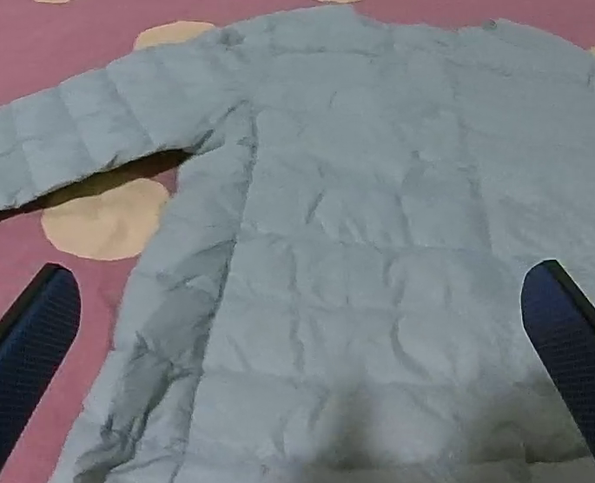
Of the surface at (x=497, y=154) and the surface at (x=60, y=448), which sits deeper in the scene? Format: JSON

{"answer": "surface at (x=497, y=154)"}

Of the surface at (x=296, y=30) and the surface at (x=240, y=454), which sits deeper in the scene? Format: JSON

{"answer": "surface at (x=296, y=30)"}

Of the surface at (x=409, y=64) and the surface at (x=499, y=448), which sits deeper in the scene? Format: JSON

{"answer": "surface at (x=409, y=64)"}

At what distance from the camera does the surface at (x=311, y=41) appear? Report lengths in millimetres. Format: JSON

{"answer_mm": 532}

I'd like to know the distance between the surface at (x=497, y=154) and the surface at (x=311, y=41). Report lengths in millimetres. Format: JSON

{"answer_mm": 232}

